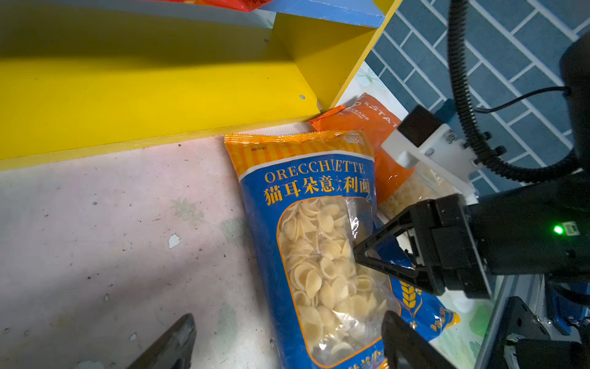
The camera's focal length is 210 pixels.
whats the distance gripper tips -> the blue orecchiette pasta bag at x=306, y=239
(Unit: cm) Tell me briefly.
My estimate: 10 centimetres.

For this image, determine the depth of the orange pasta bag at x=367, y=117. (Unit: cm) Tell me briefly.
Approximately 31 centimetres.

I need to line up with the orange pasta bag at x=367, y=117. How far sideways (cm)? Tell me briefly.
Approximately 13 centimetres to the right.

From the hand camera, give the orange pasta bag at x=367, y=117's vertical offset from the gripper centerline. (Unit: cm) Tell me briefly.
A correction of 5 centimetres up.

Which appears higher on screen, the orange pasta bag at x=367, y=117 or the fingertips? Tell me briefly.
The orange pasta bag at x=367, y=117 is higher in the picture.

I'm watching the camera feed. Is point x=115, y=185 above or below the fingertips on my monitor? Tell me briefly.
Point x=115, y=185 appears above the fingertips in the photo.

